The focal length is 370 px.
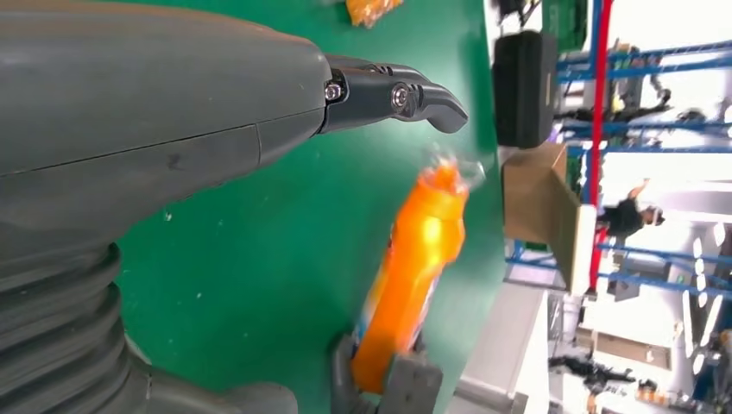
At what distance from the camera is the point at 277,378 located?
38.3 centimetres

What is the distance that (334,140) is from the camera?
1.379ft
